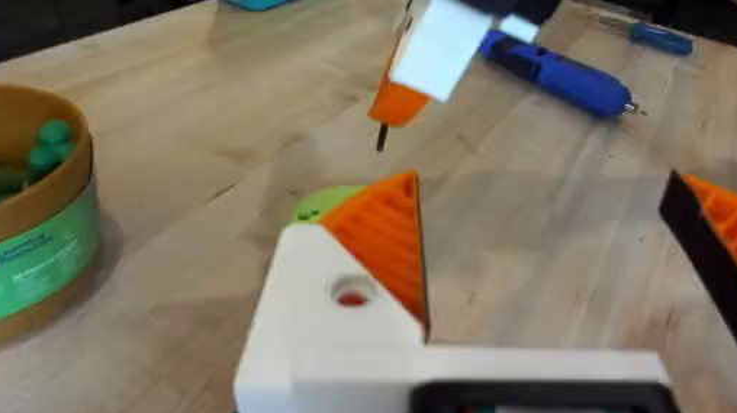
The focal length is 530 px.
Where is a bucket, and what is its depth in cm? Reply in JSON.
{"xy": [19, 229], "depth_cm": 26.3}
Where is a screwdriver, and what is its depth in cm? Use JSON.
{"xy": [563, 76], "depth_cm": 61.3}
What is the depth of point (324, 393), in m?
0.086
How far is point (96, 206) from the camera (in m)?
0.324
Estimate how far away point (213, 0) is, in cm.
74.2
